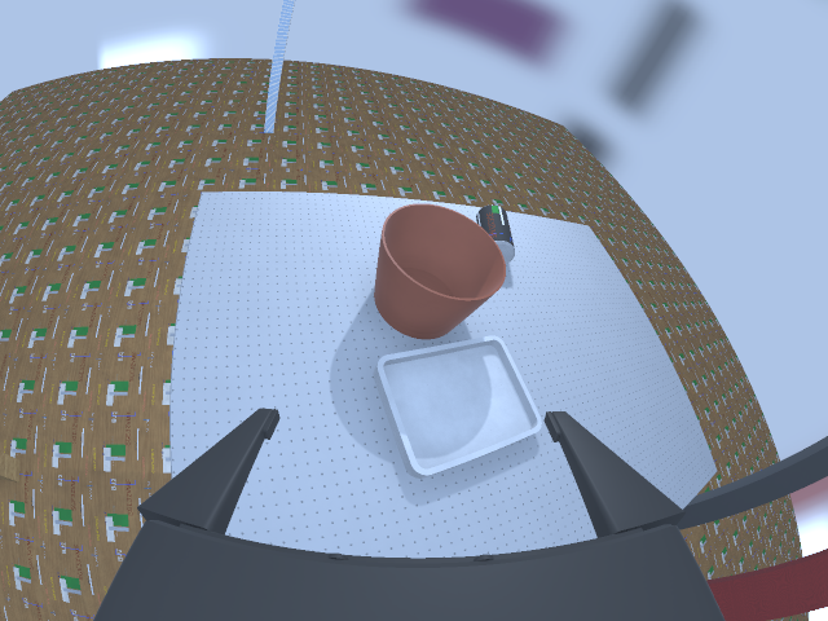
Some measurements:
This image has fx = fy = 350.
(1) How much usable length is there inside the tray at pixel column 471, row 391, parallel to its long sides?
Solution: ~0.194 m.
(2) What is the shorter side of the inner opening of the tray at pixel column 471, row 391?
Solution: ~0.147 m.
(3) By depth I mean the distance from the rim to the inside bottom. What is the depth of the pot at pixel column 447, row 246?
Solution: ~0.121 m.
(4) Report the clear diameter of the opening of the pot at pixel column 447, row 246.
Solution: ~0.172 m.
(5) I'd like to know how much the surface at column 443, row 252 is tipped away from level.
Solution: ~81°.
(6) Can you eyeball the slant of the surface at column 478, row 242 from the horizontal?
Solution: ~82°.
